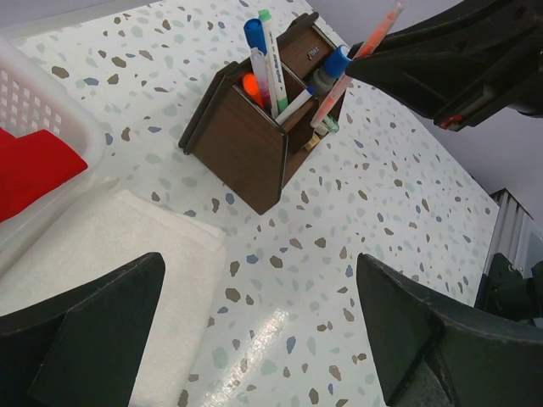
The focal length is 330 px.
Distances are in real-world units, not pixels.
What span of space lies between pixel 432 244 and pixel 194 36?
0.52 m

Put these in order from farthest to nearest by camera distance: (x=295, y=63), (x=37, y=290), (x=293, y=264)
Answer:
(x=293, y=264), (x=295, y=63), (x=37, y=290)

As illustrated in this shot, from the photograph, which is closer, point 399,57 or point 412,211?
point 399,57

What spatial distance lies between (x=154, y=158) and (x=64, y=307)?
0.33m

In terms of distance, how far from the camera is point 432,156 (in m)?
0.68

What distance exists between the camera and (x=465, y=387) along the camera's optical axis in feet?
0.21

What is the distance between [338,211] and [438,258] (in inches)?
8.17

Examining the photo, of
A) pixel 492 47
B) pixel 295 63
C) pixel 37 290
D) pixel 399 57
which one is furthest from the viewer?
pixel 295 63

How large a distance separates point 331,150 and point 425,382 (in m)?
0.48

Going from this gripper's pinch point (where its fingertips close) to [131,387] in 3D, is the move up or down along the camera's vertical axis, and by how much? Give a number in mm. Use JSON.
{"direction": "down", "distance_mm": 40}

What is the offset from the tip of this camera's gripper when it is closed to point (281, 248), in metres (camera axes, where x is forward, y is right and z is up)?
(0.278, 0.014, -0.029)

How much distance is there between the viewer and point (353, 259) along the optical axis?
1.552ft

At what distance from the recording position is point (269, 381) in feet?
1.16

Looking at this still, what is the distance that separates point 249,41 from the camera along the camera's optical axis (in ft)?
0.97

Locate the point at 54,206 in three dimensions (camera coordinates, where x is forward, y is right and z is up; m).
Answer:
(0.288, -0.196, 0.000)

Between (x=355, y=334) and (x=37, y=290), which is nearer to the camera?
(x=37, y=290)

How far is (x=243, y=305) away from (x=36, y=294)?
0.20 metres

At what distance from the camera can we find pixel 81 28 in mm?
419

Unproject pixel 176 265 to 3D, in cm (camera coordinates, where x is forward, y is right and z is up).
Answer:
(32.2, -9.8, -5.8)

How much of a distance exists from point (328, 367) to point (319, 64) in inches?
14.64

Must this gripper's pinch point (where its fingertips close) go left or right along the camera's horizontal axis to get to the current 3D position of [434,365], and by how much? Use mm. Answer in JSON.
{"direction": "right", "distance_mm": 45}

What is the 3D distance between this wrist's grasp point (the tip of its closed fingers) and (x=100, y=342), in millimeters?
71

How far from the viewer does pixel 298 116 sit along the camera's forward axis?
0.35 metres

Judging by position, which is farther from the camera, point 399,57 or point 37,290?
point 37,290

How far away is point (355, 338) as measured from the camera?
42.2 centimetres

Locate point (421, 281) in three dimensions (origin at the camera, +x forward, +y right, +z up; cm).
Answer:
(51.8, 22.7, -11.8)

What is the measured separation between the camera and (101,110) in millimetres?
387
